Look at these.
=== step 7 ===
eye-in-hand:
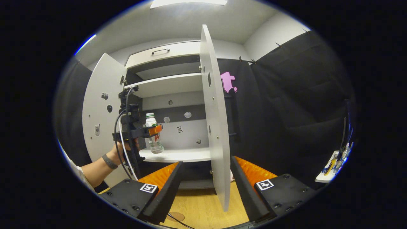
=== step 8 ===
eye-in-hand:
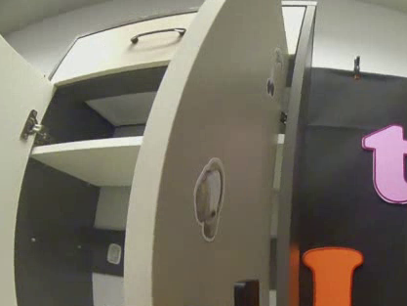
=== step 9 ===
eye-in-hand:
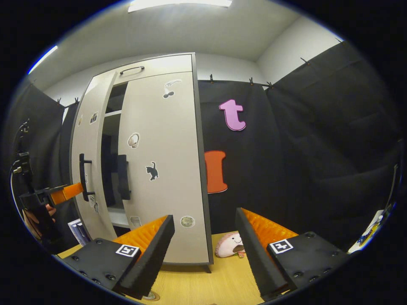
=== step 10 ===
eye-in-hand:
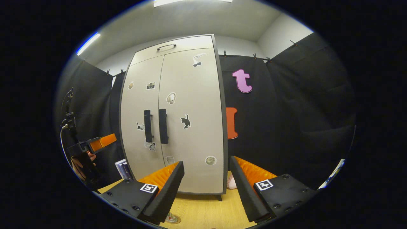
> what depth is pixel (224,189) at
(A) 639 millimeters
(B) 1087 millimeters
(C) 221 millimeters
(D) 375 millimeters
(D) 375 millimeters
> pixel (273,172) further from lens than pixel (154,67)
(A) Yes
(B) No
(A) Yes
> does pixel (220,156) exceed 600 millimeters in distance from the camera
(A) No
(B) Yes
(A) No
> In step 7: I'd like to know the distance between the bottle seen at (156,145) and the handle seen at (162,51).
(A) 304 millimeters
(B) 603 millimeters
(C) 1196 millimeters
(B) 603 millimeters
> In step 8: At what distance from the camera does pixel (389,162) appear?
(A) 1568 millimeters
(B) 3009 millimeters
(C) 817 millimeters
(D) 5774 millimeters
(C) 817 millimeters
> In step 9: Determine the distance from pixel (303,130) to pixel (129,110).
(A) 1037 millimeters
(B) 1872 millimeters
(A) 1037 millimeters
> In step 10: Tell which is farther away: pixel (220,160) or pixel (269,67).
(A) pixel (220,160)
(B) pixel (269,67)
(B) pixel (269,67)
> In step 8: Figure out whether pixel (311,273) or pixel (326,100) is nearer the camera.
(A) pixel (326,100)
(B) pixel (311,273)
(B) pixel (311,273)
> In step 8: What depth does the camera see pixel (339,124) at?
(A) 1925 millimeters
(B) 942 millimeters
(B) 942 millimeters
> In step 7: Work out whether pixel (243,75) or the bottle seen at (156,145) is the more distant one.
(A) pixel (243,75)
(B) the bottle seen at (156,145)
(A) pixel (243,75)
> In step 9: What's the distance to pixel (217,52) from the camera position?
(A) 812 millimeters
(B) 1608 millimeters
(B) 1608 millimeters
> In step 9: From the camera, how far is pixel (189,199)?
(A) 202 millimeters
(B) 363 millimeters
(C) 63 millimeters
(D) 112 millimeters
(B) 363 millimeters
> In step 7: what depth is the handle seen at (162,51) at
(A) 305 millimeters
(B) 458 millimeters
(B) 458 millimeters
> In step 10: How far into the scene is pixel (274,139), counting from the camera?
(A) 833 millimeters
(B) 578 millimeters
(A) 833 millimeters
